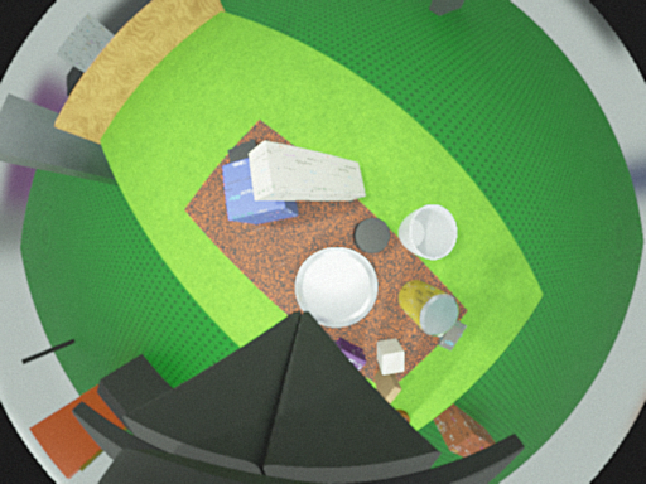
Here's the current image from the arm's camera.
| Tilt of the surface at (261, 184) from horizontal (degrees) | 39 |
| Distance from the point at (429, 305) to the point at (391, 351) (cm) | 13.6 |
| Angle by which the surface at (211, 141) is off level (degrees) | 0 |
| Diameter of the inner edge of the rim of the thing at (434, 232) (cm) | 7.7 |
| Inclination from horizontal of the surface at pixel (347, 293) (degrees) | 0 |
